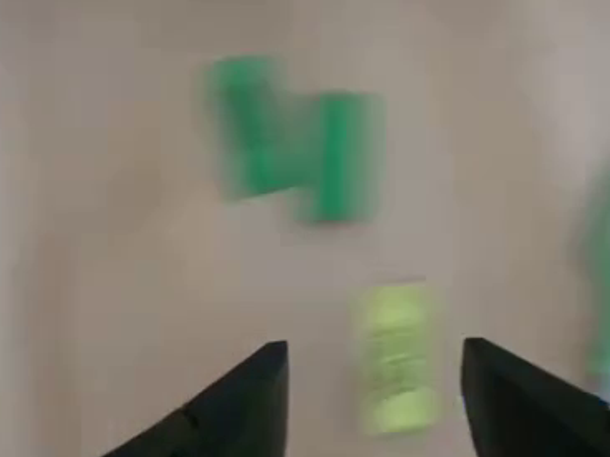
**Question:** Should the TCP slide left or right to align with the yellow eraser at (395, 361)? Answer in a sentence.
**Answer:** To line up with the yellow eraser at (395, 361), the gripper must shift right.

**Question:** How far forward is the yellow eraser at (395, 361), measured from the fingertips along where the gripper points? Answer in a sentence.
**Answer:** To be level with the yellow eraser at (395, 361), the gripper must still advance 69mm.

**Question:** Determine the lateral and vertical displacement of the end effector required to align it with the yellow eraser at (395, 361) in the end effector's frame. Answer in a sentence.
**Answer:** In the gripper's own frame, pointing the fingers straight at the yellow eraser at (395, 361) calls for a shift of 15mm right and 40mm down.

